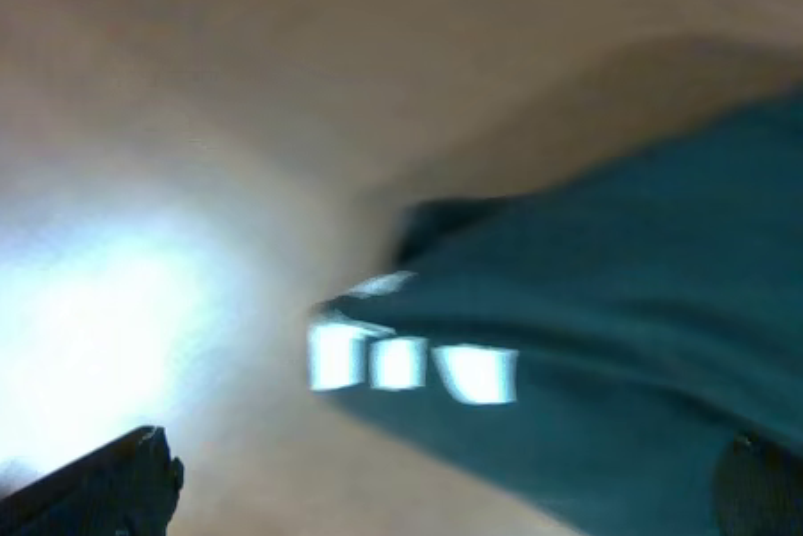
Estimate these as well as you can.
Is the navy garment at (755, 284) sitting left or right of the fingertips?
right
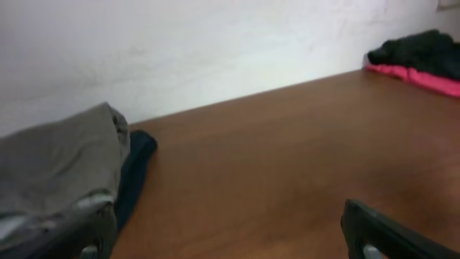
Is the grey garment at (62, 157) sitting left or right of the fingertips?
left
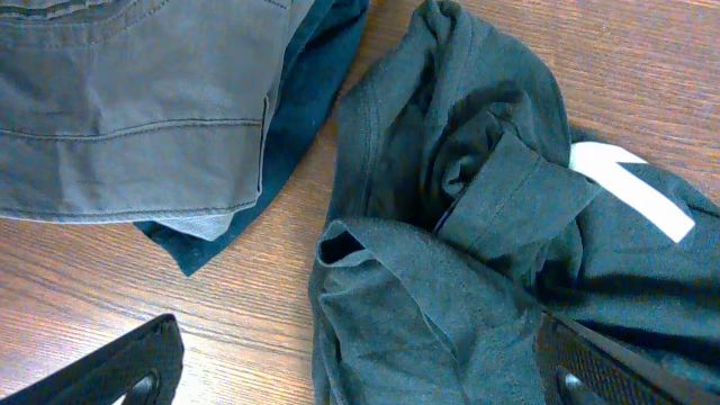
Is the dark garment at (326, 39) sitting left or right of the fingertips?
left
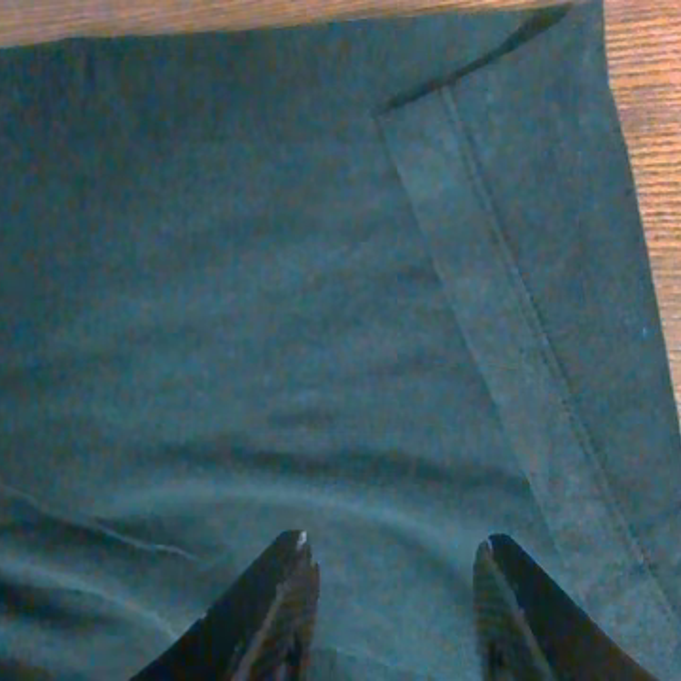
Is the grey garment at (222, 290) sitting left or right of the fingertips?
left
